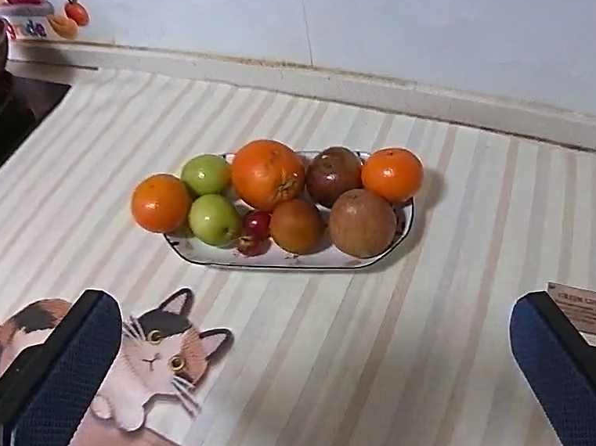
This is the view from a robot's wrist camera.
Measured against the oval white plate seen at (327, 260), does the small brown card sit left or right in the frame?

right

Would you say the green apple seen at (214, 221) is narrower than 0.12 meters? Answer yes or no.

Yes

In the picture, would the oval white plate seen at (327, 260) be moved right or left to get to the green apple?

left

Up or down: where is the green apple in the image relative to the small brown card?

up

